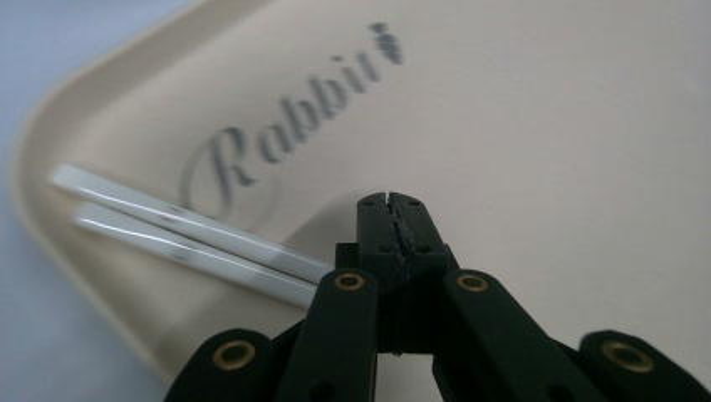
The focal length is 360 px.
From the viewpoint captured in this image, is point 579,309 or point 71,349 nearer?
point 71,349

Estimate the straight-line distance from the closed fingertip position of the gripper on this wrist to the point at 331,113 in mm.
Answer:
44

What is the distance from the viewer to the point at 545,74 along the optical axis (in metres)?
0.148

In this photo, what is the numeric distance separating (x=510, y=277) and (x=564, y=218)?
0.032m

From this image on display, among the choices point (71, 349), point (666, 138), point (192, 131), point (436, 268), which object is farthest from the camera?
point (666, 138)

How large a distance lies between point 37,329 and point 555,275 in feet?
0.505

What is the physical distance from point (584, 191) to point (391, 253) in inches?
3.86

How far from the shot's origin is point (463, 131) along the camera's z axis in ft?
0.437

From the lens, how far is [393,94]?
0.438ft

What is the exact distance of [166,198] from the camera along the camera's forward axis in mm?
110

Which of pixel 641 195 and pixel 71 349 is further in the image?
pixel 641 195

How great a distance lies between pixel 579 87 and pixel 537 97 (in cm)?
2.1

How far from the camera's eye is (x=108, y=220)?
105mm

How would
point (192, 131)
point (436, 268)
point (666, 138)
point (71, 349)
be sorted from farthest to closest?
point (666, 138) → point (192, 131) → point (71, 349) → point (436, 268)

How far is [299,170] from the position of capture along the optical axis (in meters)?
0.119

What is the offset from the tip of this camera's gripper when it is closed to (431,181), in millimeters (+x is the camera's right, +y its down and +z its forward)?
(16, -13, 12)

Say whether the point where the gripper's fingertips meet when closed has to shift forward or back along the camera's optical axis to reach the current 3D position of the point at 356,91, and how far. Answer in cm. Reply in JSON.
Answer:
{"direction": "forward", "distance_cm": 1.9}

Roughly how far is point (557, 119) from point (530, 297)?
0.071 m

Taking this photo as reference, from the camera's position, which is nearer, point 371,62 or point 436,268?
point 436,268

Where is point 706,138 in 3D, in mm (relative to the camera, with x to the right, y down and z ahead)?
(147, -26, 150)

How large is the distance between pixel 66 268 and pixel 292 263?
0.057 metres

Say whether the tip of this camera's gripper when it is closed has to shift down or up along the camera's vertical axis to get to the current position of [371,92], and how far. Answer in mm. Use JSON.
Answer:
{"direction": "up", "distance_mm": 46}

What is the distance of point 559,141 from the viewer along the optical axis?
138mm

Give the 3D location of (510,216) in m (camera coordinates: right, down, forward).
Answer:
(0.054, 0.006, 0.125)

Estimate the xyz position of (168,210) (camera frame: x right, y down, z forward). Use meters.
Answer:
(-0.056, 0.003, 0.109)

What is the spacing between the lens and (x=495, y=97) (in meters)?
0.140

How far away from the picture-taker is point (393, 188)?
4.81 inches
